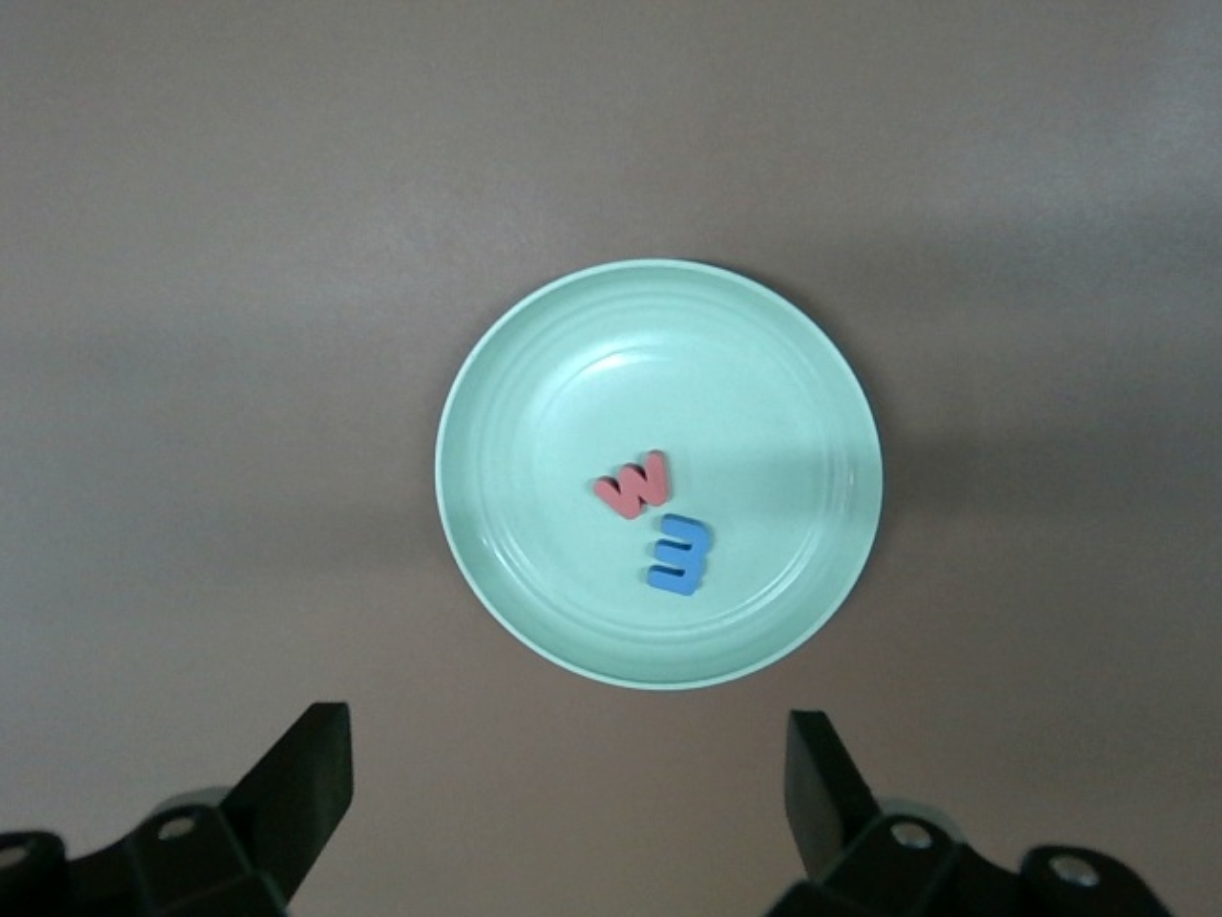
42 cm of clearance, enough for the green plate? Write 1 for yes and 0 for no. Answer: 1
